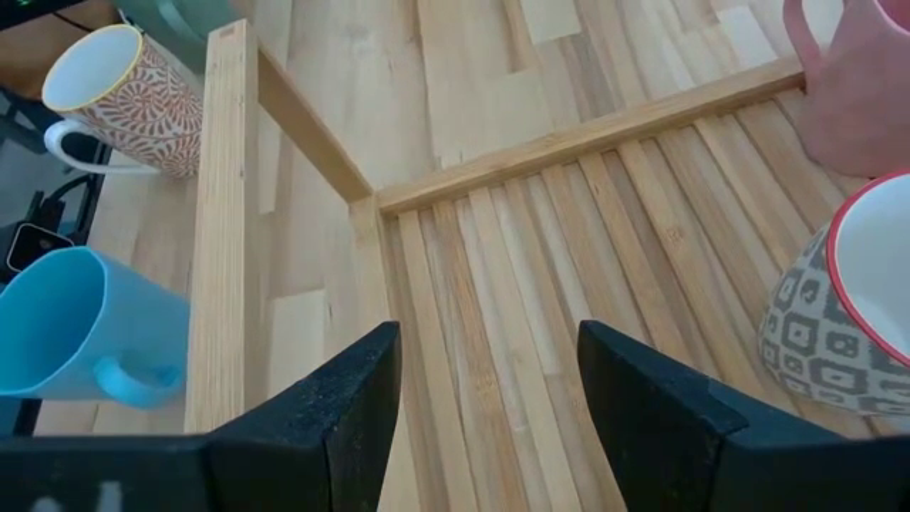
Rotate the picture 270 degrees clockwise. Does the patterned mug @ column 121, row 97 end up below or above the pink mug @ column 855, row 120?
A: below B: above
A

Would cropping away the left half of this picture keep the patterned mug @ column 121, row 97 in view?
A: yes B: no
B

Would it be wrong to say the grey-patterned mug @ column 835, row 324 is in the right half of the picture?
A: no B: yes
A

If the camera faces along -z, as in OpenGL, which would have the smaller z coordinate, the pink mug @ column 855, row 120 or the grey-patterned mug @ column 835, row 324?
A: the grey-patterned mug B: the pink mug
B

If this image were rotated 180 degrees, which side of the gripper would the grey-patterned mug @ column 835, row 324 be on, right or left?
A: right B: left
B

